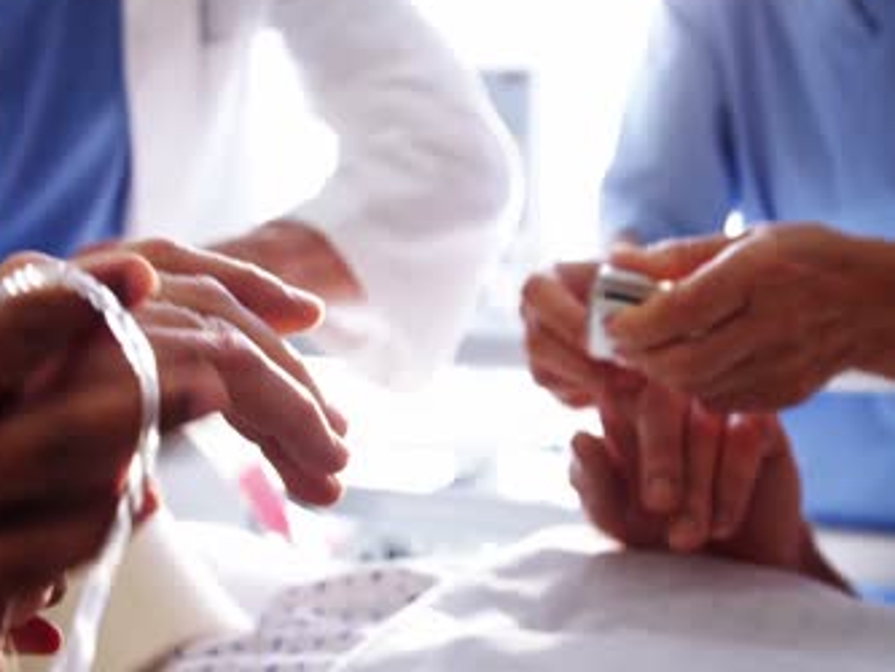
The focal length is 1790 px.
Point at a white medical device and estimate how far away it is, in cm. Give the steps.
Location: (614, 302)
Edges: (587, 348), (635, 272)
Span in the image = √((635 - 587)² + (348 - 272)²) = 90 px
Real span ≈ 4.5 cm
Depth = focal length × real span / span in the image = 1790 × 4.5 / 90 = 89.5 cm
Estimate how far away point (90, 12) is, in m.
1.075
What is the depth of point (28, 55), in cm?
105.9
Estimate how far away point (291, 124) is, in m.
1.107
